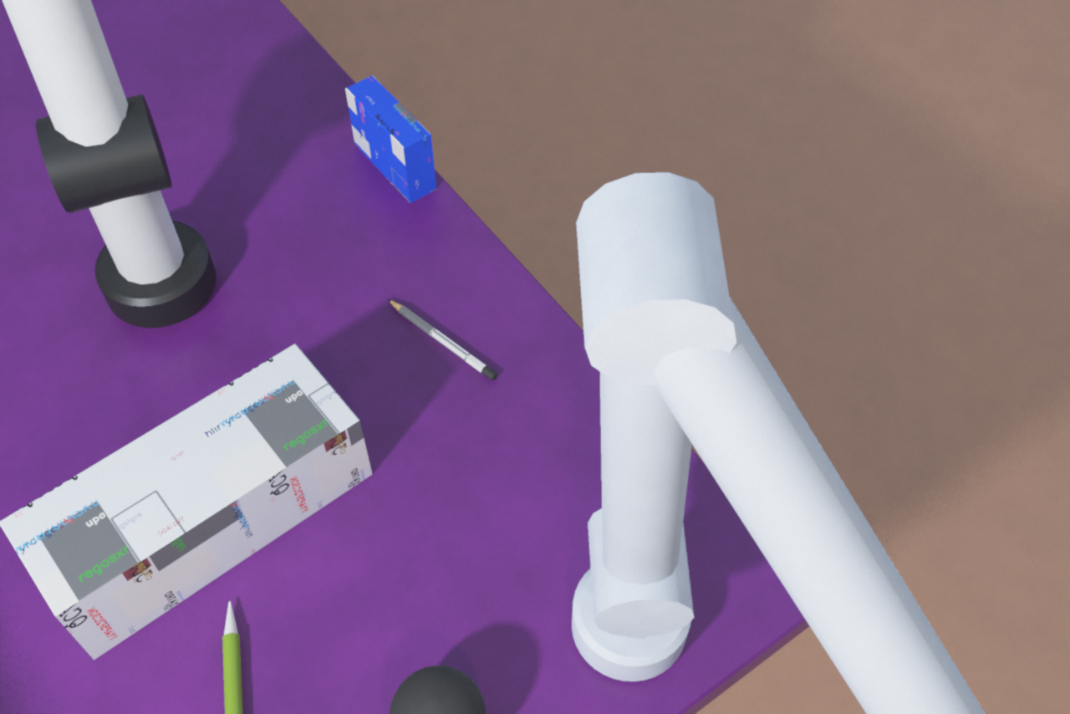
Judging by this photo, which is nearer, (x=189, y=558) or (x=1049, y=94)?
(x=189, y=558)

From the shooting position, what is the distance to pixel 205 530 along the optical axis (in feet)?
2.347

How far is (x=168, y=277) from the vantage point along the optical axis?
86.1 cm

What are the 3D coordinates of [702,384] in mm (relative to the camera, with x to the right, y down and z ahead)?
(63, 10, 438)

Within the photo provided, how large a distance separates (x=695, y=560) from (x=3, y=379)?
0.515m

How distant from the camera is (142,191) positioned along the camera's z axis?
778mm

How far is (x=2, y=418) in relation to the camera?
2.732 feet

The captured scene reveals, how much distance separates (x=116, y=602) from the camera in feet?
2.312

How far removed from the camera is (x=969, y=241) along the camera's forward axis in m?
2.032

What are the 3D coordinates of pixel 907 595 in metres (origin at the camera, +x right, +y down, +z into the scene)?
(0.152, 0.098, 0.476)

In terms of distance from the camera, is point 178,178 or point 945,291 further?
point 945,291

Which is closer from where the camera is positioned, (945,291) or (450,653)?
(450,653)

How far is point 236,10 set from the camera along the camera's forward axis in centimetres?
108.3

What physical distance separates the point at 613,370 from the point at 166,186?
45.3 cm

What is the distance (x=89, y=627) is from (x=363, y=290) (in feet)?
1.053

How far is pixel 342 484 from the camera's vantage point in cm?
78.9

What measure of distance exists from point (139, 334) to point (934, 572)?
1.235 metres

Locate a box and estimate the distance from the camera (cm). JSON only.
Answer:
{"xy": [391, 139], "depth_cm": 90.6}
